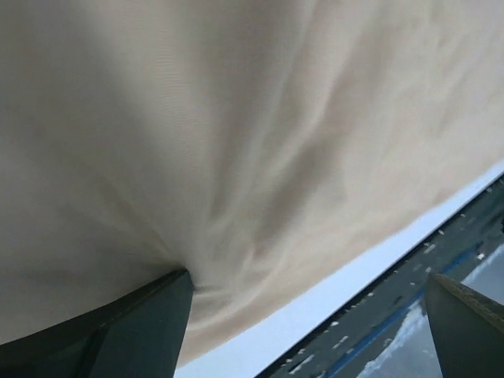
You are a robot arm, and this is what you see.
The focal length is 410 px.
**How far should you strafe to line up with the beige cloth seen at (198,123)?**
left 30 mm

**How much reach is still needed along the approach axis to get level with the beige cloth seen at (198,123)?**
16 mm

